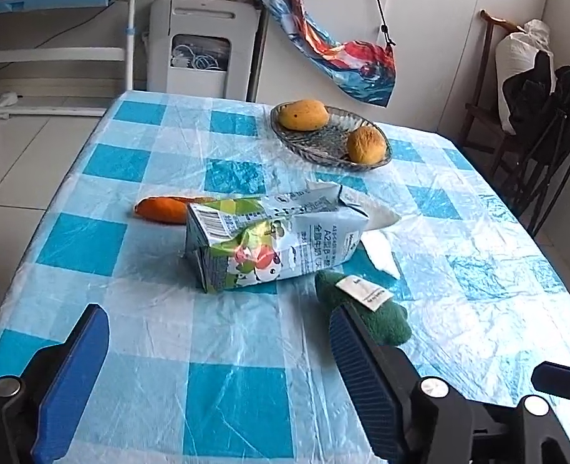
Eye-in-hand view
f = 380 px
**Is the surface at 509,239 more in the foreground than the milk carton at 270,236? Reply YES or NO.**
NO

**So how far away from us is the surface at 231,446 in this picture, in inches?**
~6.5 in

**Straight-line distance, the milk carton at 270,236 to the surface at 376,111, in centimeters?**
~130.0 cm

